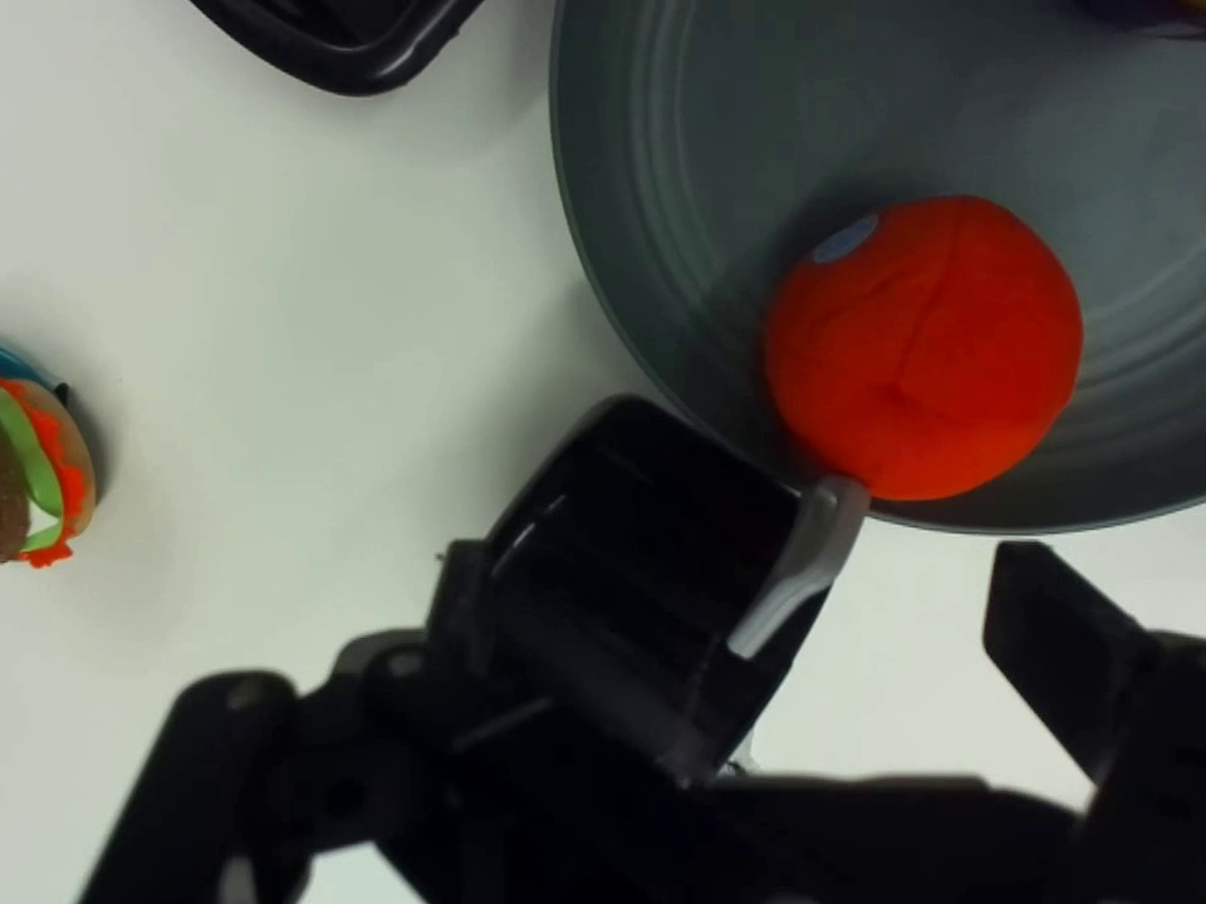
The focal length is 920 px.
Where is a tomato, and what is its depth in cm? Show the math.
Pixel: (925, 352)
Edges: (864, 237), (996, 476)
Size in the image = √((996 − 864)² + (476 − 237)²) = 273 px
Actual size ≈ 7.0 cm
Distance from the camera = focal length × actual size ÷ size in the image = 920 × 7.0 ÷ 273 = 23.6 cm
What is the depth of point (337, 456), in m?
0.363
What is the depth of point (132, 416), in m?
0.381
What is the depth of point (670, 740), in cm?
22.8
